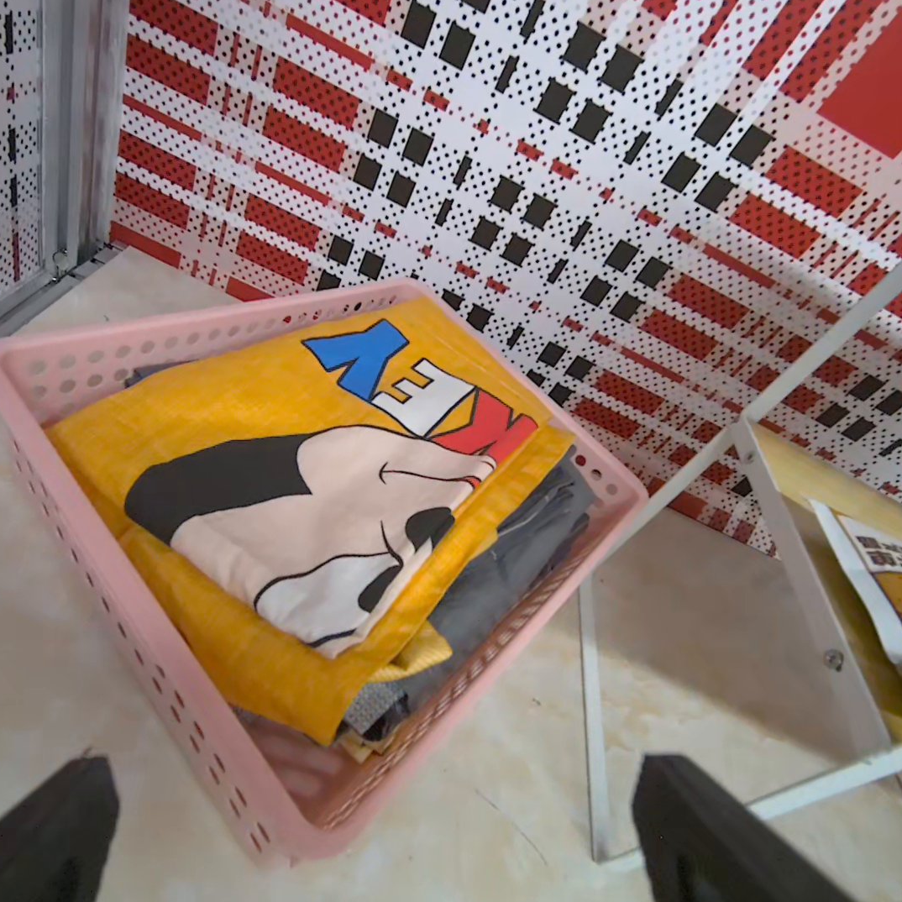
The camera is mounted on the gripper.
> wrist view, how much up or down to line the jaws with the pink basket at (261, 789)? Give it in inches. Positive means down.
+3.4
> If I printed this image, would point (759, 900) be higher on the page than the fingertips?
No.
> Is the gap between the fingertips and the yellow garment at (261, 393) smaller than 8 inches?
No.
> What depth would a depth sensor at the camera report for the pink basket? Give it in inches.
7.4
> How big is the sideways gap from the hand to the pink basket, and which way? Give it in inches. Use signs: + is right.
-1.5
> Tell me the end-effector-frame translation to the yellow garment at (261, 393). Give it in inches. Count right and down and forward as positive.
(-2.5, +0.9, +9.6)
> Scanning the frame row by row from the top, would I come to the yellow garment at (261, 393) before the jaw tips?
Yes.
